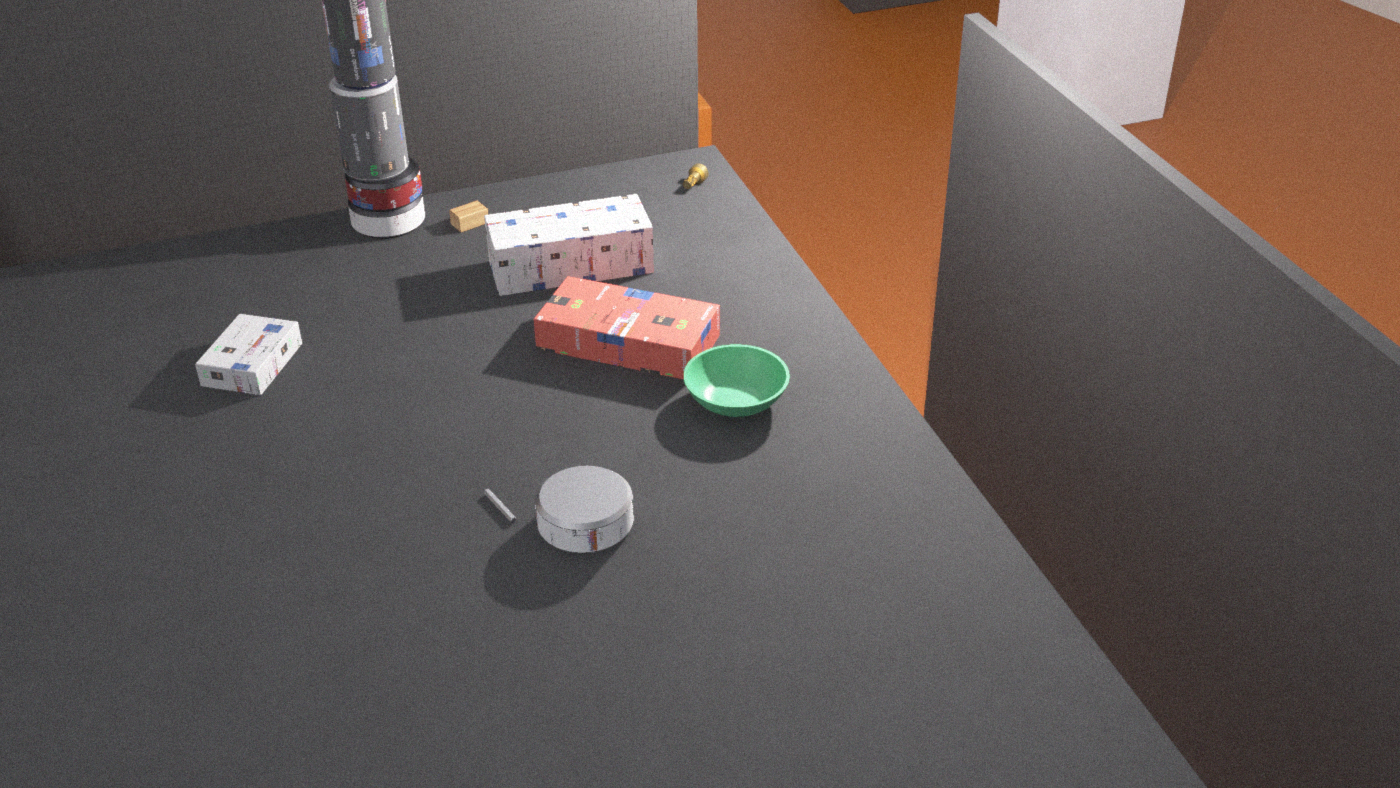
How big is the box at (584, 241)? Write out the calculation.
True size ≈ 17.7 cm
Opposite edges: (489, 256), (652, 232)
Size in pixels = √((652 − 489)² + (256 − 232)²) = 165 px
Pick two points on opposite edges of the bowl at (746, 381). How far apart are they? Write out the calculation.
True size ≈ 10.2 cm
Opposite edges: (684, 381), (788, 381)
Size in pixels = 788 − 684 = 104 px
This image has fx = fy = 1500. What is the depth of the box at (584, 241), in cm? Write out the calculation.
Distance from the camera = focal length × true size ÷ size in pixels = 1500 × 17.7 ÷ 165 = 160.9 cm
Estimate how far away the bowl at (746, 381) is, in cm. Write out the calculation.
Distance from the camera = focal length × true size ÷ size in pixels = 1500 × 10.2 ÷ 104 = 147.1 cm
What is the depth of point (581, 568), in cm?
128.5
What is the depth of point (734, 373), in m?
1.495
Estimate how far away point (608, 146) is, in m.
1.962
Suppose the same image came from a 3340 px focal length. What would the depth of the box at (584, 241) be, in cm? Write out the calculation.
Distance from the camera = focal length × true size ÷ size in pixels = 3340 × 17.7 ÷ 165 = 358.3 cm
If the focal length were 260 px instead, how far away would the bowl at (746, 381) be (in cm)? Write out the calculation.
Distance from the camera = focal length × true size ÷ size in pixels = 260 × 10.2 ÷ 104 = 25.5 cm
